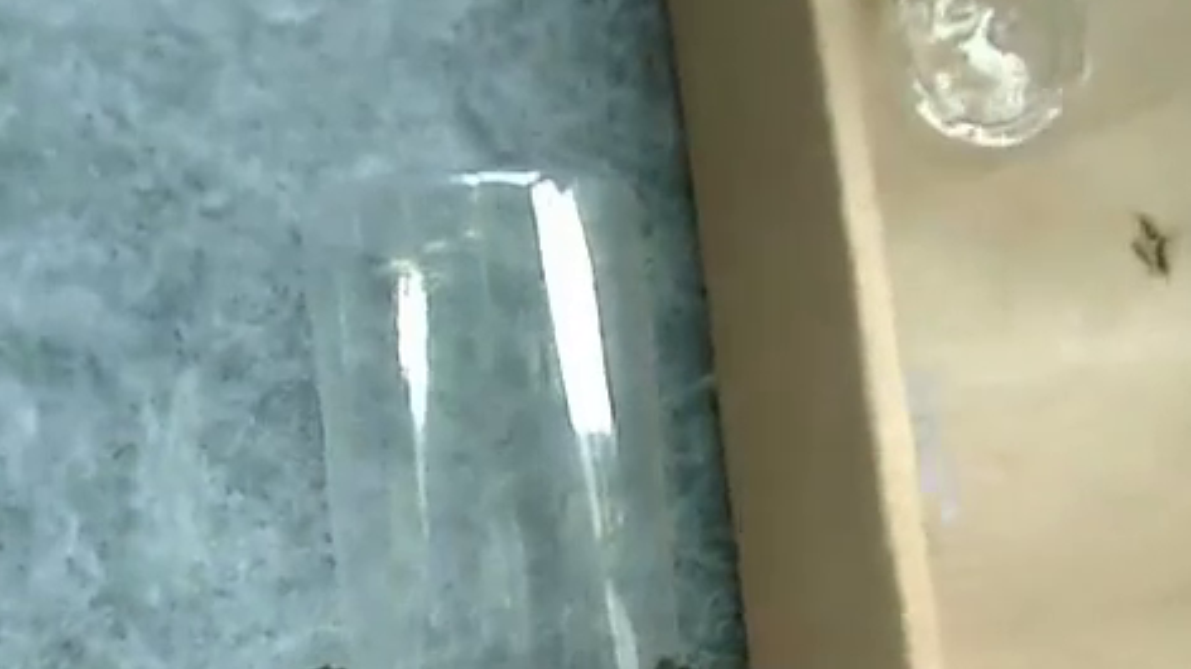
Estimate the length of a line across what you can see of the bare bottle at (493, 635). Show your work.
Physical size ≈ 5.0 cm
Endpoints: (345, 645), (678, 624)
Size in pixels = √((678 − 345)² + (645 − 624)²) = 334 px
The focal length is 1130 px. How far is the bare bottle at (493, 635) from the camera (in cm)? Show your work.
Depth = focal length × physical size ÷ size in pixels = 1130 × 5.0 ÷ 334 = 16.9 cm
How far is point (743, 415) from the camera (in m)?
0.16
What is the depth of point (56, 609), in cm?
15.1
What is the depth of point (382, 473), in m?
0.16
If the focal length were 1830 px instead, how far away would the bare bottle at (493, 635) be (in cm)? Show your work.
Depth = focal length × physical size ÷ size in pixels = 1830 × 5.0 ÷ 334 = 27.4 cm
